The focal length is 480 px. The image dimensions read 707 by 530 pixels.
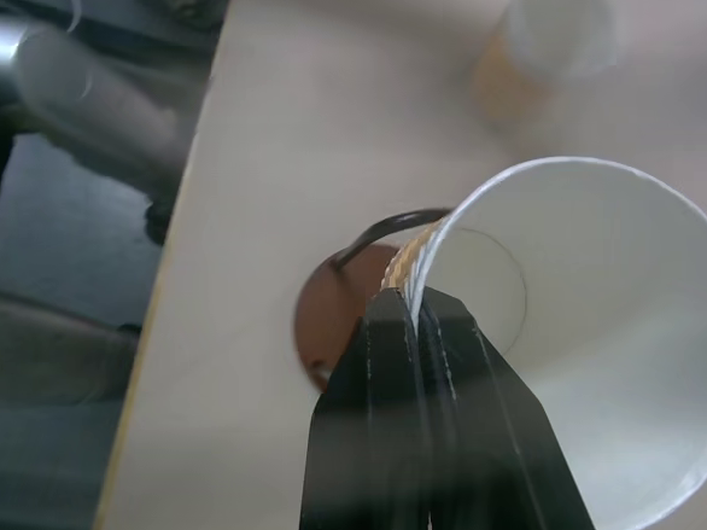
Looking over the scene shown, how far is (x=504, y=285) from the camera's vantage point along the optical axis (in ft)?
0.511

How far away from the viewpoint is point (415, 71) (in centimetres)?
33.3

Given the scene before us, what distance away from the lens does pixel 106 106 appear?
39.7 cm

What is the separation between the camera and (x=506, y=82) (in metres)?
0.297

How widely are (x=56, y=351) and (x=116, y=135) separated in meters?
0.199

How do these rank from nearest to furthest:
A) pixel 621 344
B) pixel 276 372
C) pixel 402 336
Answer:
pixel 402 336 → pixel 621 344 → pixel 276 372

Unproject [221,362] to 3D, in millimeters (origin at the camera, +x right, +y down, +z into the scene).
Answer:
(-76, 57, 277)

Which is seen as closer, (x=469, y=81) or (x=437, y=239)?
(x=437, y=239)

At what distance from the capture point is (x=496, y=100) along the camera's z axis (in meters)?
0.316

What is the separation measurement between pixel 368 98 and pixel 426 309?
272 millimetres

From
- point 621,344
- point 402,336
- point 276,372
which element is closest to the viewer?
point 402,336

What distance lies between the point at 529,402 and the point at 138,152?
0.451m

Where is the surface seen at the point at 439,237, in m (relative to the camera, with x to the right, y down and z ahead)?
(0.015, -0.005, 0.084)

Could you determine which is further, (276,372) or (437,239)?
(276,372)

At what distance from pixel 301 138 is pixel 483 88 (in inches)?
4.99

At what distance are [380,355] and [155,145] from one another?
1.449 ft

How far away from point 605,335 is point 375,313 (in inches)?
2.88

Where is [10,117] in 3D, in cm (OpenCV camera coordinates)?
(-25.5, -11.0, 35.4)

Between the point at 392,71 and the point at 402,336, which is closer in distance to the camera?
the point at 402,336

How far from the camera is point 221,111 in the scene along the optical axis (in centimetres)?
30.2

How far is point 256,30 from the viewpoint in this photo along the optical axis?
0.315 meters

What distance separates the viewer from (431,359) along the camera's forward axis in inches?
2.73

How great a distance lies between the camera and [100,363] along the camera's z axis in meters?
0.473
